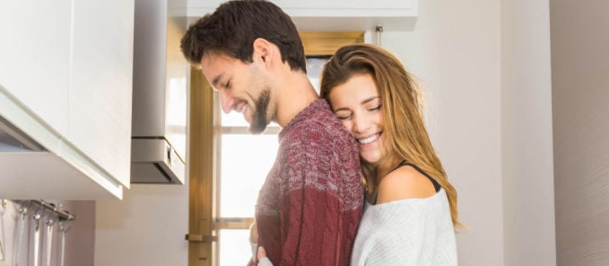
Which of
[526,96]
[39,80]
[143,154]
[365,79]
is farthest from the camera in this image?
[526,96]

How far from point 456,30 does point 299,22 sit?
674mm

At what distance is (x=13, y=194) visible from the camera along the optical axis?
196 cm

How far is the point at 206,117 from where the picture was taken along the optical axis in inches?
145

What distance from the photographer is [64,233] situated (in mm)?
2734

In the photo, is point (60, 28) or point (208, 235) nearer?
point (60, 28)

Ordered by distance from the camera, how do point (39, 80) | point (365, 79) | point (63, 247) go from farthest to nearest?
point (63, 247), point (365, 79), point (39, 80)

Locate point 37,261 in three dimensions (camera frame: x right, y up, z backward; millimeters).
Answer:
(-764, -365, -2509)

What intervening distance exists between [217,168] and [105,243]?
55 cm

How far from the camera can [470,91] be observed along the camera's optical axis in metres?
3.62

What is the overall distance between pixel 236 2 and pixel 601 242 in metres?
1.41

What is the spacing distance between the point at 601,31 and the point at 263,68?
4.25ft

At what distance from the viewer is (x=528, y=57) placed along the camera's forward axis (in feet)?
10.8

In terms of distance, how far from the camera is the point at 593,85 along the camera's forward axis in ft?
8.47

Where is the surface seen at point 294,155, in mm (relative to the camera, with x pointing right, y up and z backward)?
(-17, -39, -1480)

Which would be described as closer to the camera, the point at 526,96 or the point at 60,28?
the point at 60,28

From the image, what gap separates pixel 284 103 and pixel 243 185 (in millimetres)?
2107

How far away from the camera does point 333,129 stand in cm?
154

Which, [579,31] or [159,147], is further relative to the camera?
[579,31]

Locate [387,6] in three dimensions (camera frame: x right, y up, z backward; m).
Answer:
(0.32, 0.49, -3.40)

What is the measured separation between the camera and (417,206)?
155cm

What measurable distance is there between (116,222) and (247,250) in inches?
21.8

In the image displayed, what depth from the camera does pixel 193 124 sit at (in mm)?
3664
